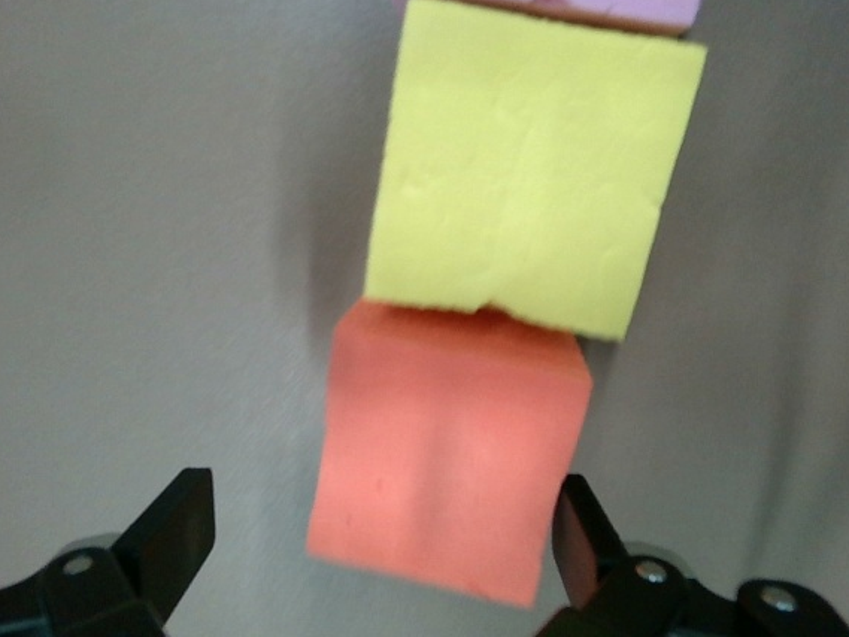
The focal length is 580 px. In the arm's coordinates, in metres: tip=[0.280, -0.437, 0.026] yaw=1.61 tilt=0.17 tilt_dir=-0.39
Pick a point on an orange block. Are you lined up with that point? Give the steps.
Orange block: pixel (452, 449)
Where the gripper would land: (384, 503)
Offset right in the image: about 0.019 m
Offset up in the image: about 0.030 m
Image right, in the arm's axes = (cos(yaw), sin(yaw)) = (cos(1.61), sin(1.61)) = (-0.039, 0.999)
Image up, in the arm's axes = (-sin(yaw), cos(yaw)) = (-0.999, -0.039)
Move = offset right * image right + offset up * image up = 0.019 * (-0.039, 0.999) + 0.030 * (-0.999, -0.039) = (-0.031, 0.018) m
Goal = tip + move = (0.280, -0.437) + (-0.031, 0.018) = (0.249, -0.419) m
Length of the move = sqrt((-0.031)^2 + 0.018^2) = 0.036 m
Lined up (within 0.02 m)? 0.036 >= 0.02, so no
